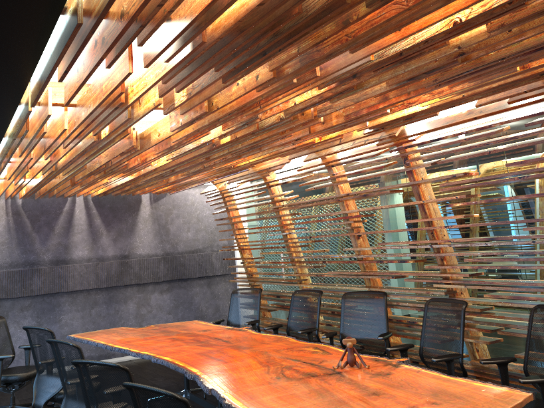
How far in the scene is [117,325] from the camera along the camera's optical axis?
1086cm

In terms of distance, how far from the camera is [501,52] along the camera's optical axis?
3591 mm

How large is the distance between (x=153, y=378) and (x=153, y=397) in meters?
6.30

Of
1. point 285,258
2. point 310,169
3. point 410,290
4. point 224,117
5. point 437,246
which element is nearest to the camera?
point 224,117

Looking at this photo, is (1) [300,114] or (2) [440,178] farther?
(2) [440,178]

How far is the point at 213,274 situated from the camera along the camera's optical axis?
11.8m

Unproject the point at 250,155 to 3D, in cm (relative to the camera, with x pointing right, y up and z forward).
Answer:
(-27, 59, 712)

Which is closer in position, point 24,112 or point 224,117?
point 24,112

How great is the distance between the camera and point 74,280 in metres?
10.5

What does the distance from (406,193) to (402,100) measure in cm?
352

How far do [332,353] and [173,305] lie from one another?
20.0 ft

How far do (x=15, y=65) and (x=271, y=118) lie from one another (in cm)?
240

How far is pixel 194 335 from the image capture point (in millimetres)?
7556

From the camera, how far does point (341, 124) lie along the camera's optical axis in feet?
18.2

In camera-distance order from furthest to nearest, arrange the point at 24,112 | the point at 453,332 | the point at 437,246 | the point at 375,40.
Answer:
the point at 437,246
the point at 453,332
the point at 24,112
the point at 375,40

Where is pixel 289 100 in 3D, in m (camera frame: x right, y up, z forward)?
(0.14, 0.80, 4.51)

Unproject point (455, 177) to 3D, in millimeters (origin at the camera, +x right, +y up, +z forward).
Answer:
(1729, 259, 5572)

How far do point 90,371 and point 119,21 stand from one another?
251cm

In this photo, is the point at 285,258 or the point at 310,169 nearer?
the point at 310,169

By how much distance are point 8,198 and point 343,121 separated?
6.74 m

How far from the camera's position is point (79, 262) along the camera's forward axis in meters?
10.6

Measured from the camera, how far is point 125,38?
9.09ft

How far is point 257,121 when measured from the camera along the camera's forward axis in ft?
16.4
